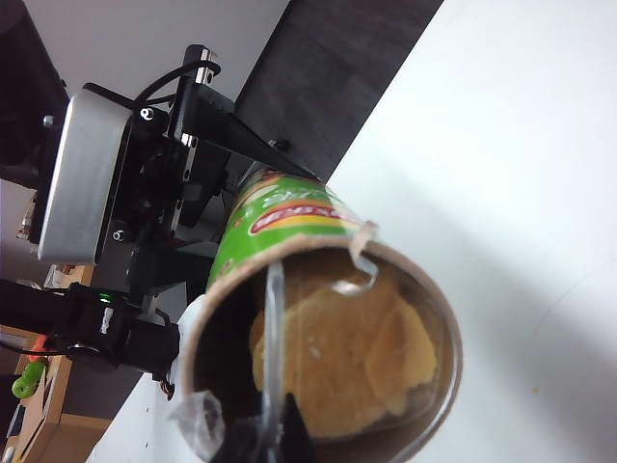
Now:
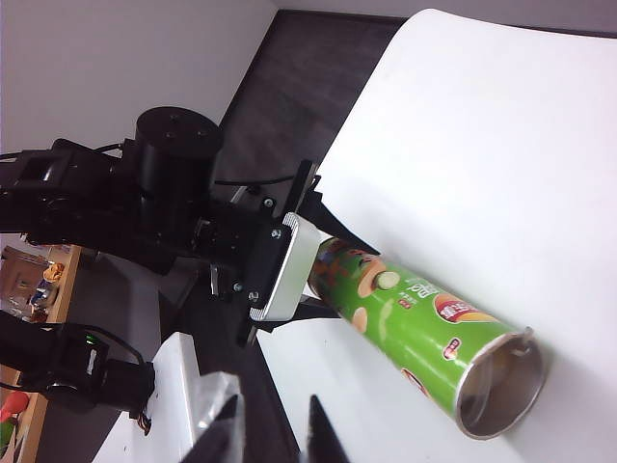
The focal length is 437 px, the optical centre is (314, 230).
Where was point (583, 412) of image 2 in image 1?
out of view
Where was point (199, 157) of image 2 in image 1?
moved
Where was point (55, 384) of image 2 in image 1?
[76, 345]
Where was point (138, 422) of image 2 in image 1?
[161, 386]
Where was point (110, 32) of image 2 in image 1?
out of view
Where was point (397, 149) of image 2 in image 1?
[463, 108]
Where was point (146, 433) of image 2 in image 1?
[169, 397]
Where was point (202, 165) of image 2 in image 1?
moved
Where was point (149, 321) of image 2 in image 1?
hidden
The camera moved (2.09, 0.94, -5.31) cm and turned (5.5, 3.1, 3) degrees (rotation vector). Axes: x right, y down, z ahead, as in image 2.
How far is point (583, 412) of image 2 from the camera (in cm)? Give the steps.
Same point in image 1: out of view, so can't triangulate
Depth ≈ 25.5 cm
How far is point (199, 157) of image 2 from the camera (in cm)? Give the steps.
Same point in image 1: it moved, so can't triangulate
Depth ≈ 30.1 cm
